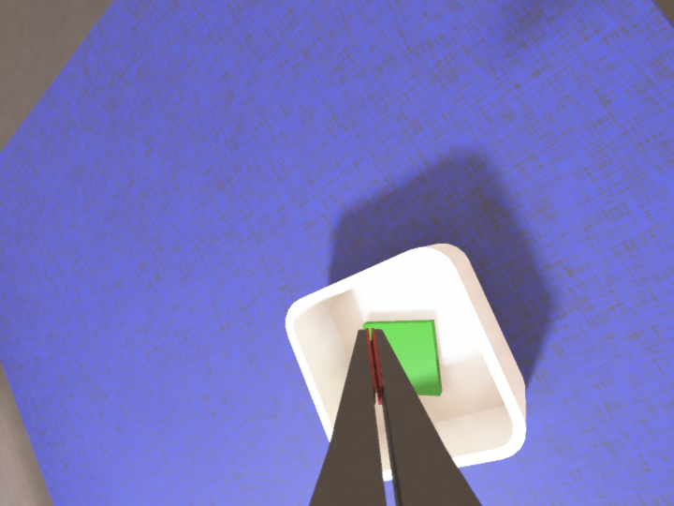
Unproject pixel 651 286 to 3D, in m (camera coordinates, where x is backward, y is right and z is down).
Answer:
(-0.203, 0.160, 0.017)

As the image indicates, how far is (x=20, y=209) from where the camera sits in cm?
43.6

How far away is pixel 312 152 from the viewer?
28.0 centimetres

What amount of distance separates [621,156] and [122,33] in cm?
39.5

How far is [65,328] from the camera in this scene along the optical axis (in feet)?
1.359

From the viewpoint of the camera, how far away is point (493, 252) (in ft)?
0.767

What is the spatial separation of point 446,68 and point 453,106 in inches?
0.90

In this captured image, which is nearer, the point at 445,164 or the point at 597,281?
the point at 597,281

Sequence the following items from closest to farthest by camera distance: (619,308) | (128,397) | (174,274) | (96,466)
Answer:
(619,308), (174,274), (128,397), (96,466)

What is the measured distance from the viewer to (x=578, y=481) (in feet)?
0.730

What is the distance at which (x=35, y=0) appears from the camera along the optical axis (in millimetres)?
1862

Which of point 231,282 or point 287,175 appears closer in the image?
point 287,175

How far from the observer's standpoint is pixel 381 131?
0.847ft

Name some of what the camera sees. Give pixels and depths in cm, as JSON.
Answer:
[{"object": "bin", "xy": [461, 363], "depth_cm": 24.3}, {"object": "tile", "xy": [415, 351], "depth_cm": 24.6}]

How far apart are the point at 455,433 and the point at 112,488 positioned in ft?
1.194

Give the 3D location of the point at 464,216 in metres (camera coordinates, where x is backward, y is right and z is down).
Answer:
(-0.240, 0.077, -0.022)

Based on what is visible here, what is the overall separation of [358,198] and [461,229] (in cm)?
7.0

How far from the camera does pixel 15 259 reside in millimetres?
446
